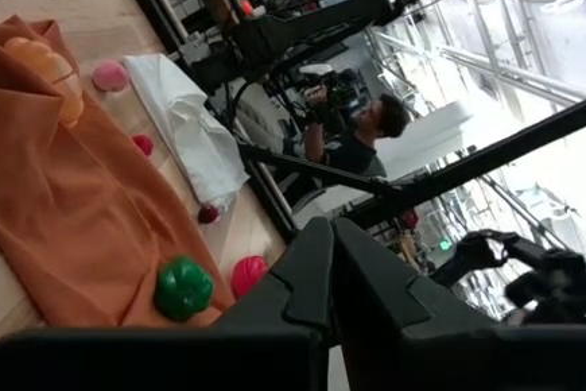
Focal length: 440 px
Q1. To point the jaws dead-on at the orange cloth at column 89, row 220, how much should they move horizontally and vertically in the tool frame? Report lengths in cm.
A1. 16.5 cm left; 9.4 cm down

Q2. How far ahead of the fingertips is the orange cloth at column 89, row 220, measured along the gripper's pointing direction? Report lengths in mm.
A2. 192 mm

